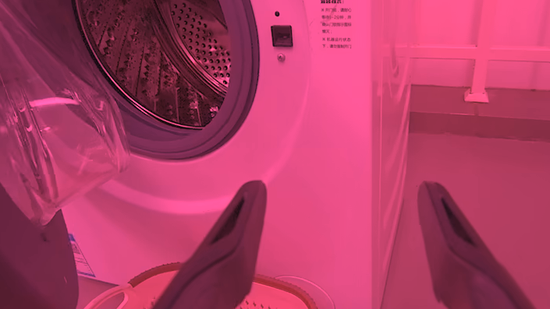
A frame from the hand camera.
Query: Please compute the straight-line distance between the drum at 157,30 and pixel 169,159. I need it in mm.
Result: About 461 mm.
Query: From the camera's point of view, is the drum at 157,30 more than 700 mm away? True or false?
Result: True.
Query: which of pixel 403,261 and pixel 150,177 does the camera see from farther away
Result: Pixel 403,261.
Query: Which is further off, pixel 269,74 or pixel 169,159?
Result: Pixel 169,159.
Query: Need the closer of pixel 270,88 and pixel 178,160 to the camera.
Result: Pixel 270,88.
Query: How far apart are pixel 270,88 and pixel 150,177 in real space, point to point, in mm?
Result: About 263 mm.
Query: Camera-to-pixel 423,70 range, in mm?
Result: About 1376 mm.
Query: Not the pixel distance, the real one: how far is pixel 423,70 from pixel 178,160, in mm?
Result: About 1105 mm.
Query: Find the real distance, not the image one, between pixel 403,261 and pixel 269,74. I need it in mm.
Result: About 500 mm.
